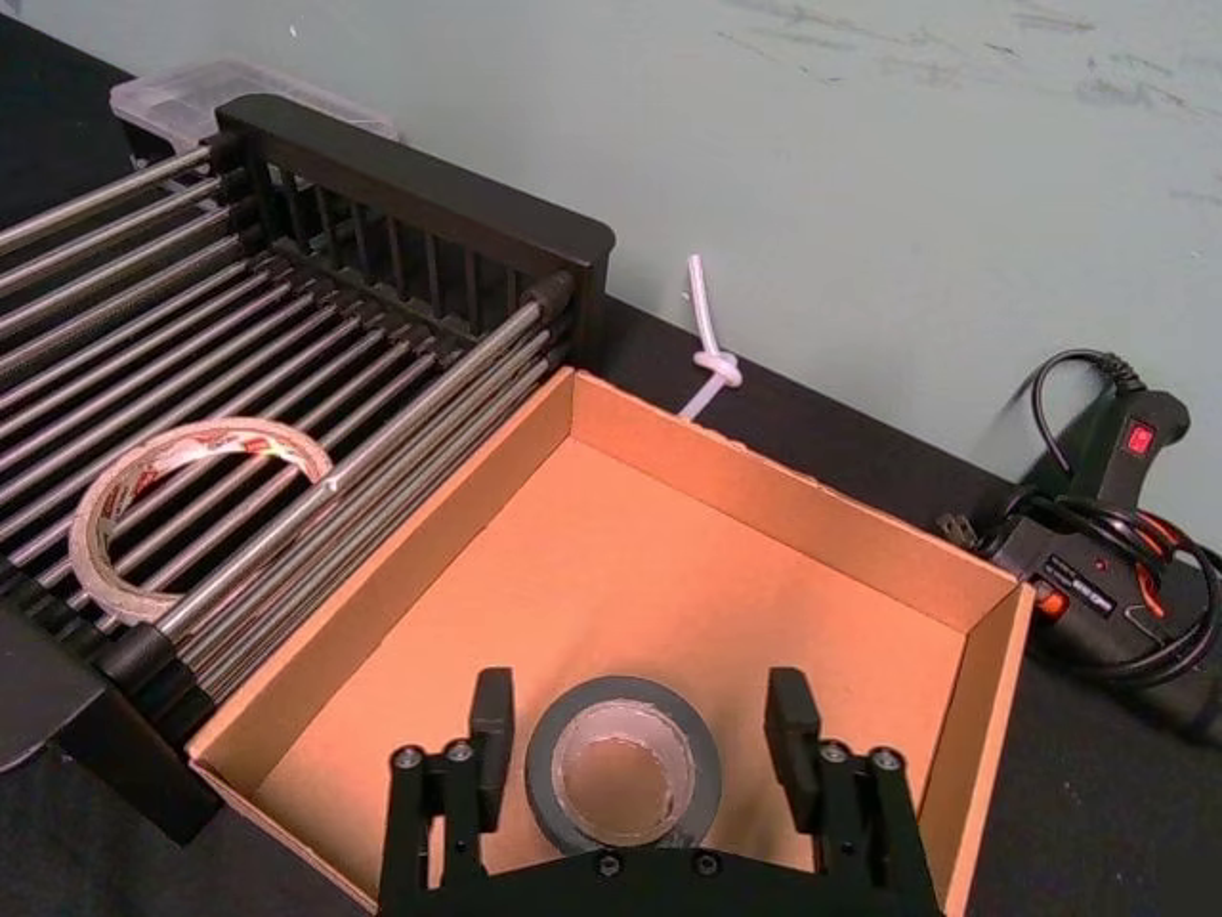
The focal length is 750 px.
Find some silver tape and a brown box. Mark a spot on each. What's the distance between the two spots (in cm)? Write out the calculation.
Silver tape: pixel (621, 690), depth ≈ 24.0 cm
Brown box: pixel (764, 509), depth ≈ 31.2 cm
Gap in the image plane ≈ 8.1 cm
Depth gap = 31.2 − 24.0 = 7.2 cm
Distance = √(gap in the image plane² + depth gap²) = √(8.1² + 7.2²) = 10.8 cm
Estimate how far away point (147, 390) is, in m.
0.342
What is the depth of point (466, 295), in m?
0.344
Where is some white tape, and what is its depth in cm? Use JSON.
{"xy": [210, 434], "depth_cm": 30.7}
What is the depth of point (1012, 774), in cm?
26.0
